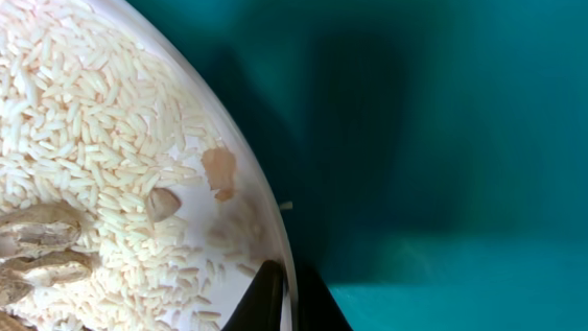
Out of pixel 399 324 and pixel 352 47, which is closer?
pixel 352 47

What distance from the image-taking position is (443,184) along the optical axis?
0.09 metres

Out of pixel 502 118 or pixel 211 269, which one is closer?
pixel 502 118

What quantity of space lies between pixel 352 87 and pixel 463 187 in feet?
0.12

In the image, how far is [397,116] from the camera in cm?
8.1

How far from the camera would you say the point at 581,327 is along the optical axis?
92 millimetres

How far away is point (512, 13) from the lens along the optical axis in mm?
69

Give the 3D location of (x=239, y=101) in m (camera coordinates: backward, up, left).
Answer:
(-0.087, 0.016, 0.014)

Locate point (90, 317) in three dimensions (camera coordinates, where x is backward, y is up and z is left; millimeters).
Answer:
(-109, -50, 66)

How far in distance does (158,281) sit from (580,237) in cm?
11.4

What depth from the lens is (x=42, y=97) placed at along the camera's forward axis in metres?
0.09

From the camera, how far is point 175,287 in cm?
10.2

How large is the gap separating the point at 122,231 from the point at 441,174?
88 millimetres

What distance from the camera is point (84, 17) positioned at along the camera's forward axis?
82 mm

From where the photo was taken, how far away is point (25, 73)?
0.08 meters

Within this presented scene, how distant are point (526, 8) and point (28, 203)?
134mm

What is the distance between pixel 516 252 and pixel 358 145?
1.95 inches

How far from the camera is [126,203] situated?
93mm

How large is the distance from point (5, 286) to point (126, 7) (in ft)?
0.31

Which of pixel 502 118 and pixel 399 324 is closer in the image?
pixel 502 118

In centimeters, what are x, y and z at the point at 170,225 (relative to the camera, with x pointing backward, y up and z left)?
(-9.5, -1.7, 3.5)
